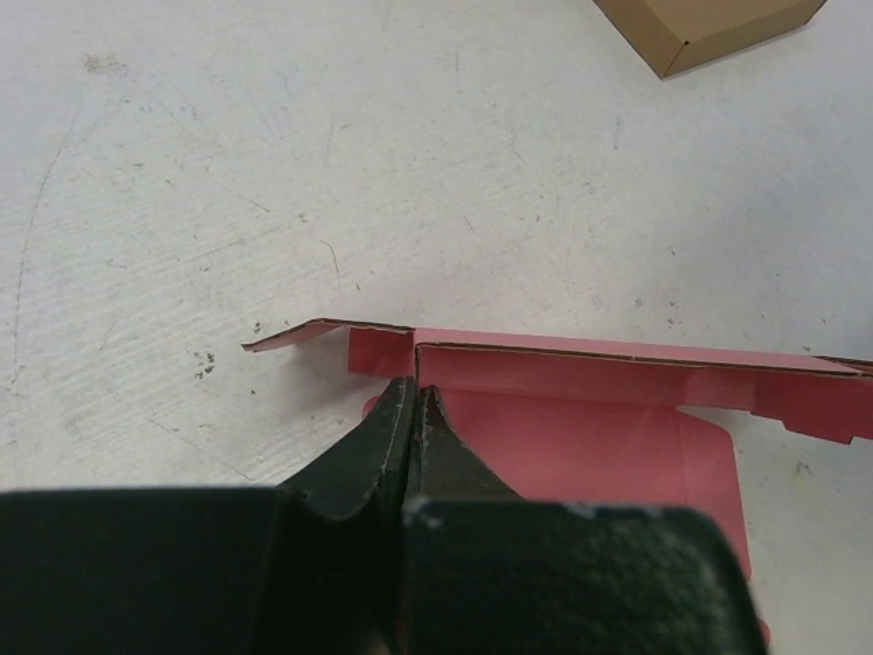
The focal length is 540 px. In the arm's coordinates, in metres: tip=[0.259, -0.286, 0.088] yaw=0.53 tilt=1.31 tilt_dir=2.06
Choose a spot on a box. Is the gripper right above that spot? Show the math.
Box: pixel (677, 34)
Going straight down, the gripper lands at: (394, 450)
Gap right in the picture ≈ 0.149 m
Gap up in the picture ≈ 0.234 m
Picture right, in the arm's axes = (cos(yaw), sin(yaw)) = (cos(0.53), sin(0.53)) = (0.863, 0.506)
Picture up, in the arm's axes = (-sin(yaw), cos(yaw)) = (-0.506, 0.863)
Move = gap right × picture right + gap up × picture up = 0.149 × (0.863, 0.506) + 0.234 × (-0.506, 0.863) = (0.010, 0.277) m
New position = tip + move = (0.259, -0.286) + (0.010, 0.277) = (0.269, -0.009) m
Length of the move = √(0.010² + 0.277²) = 0.277 m
Lined up (within 0.02 m)? 0.277 ≥ 0.02, so no
